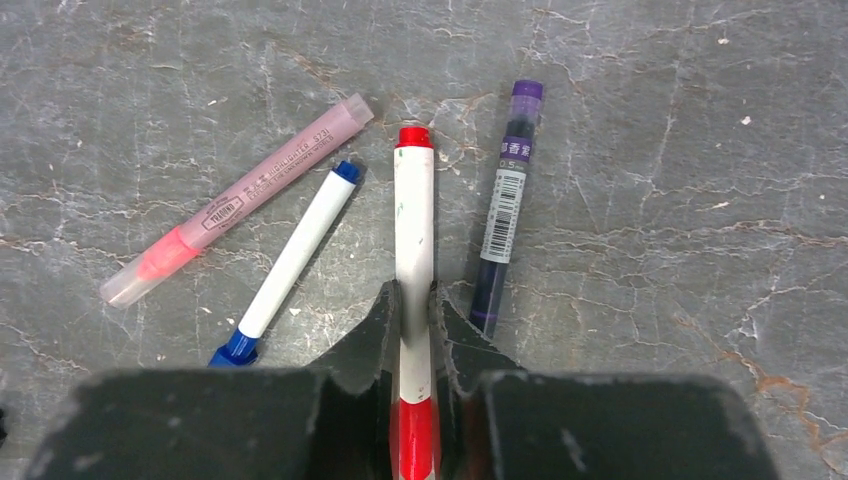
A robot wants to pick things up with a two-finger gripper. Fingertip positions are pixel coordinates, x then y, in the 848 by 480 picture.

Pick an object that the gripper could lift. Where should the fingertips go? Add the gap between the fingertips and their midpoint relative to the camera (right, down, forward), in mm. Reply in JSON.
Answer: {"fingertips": [[263, 251], [317, 290]], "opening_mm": 25, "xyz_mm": [-48, 11, 157]}

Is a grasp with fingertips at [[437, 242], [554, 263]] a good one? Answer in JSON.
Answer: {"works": true}

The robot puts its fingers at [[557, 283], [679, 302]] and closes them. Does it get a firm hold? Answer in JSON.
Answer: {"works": false, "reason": "misses"}

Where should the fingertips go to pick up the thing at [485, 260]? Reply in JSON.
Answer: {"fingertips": [[440, 208], [565, 232]]}

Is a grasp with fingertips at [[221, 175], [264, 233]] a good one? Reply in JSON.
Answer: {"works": true}

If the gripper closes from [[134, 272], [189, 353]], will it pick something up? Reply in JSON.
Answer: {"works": false, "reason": "finger_hits_object"}

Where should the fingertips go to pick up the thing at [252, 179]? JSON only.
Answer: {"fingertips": [[212, 168], [265, 244]]}

